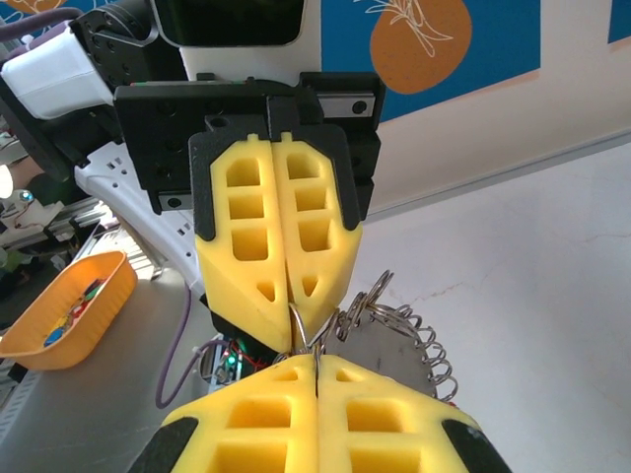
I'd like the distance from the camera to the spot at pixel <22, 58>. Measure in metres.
0.324

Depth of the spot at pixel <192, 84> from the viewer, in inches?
5.4

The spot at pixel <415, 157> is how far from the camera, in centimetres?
73.2

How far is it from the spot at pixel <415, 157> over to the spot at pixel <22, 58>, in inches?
23.6

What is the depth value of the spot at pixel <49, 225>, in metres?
1.160

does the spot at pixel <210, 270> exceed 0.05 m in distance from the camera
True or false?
True.

